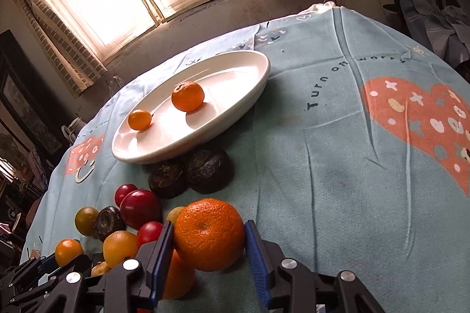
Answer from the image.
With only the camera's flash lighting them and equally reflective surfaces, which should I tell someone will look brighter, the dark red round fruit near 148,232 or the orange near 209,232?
the orange
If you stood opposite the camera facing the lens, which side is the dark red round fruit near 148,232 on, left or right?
right
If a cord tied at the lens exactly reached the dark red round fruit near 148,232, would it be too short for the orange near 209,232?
no
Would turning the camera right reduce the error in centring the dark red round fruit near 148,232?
no
